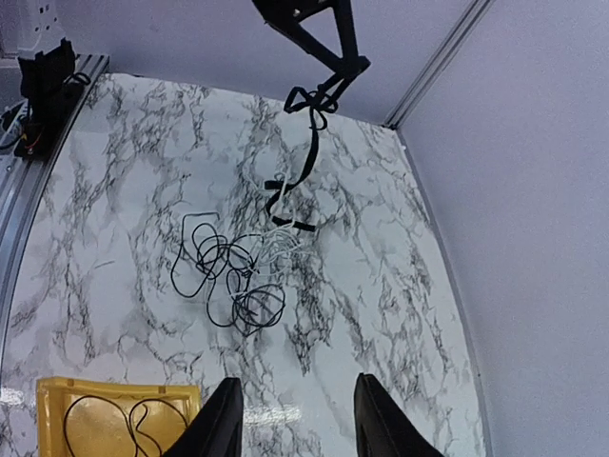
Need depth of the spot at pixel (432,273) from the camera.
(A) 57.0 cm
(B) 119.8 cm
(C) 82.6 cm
A
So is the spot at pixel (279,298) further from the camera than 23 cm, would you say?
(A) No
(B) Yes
B
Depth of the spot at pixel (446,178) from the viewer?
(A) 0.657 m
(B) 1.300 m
A
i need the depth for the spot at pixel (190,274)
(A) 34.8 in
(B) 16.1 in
B
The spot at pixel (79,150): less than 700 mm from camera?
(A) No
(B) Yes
B
